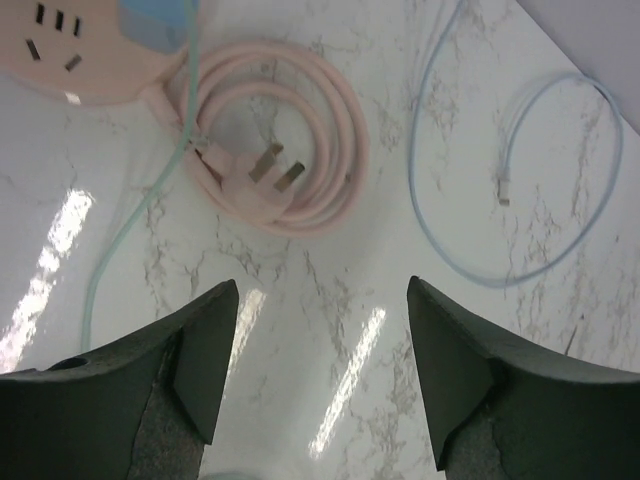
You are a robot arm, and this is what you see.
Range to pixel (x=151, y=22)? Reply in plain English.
14.2 cm, roughly.
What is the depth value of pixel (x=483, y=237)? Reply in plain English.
The depth is 30.6 cm.
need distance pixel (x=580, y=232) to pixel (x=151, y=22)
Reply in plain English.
approx 37.1 cm
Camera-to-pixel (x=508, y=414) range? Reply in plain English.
It's 7.0 cm away.
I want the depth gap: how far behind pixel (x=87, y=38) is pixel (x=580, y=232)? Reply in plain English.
Looks like 19.3 cm.
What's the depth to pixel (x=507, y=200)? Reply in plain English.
The depth is 30.5 cm.
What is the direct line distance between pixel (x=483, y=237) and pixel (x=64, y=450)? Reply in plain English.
~30.0 cm
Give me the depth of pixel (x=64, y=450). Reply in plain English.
Estimated at 5.7 cm.
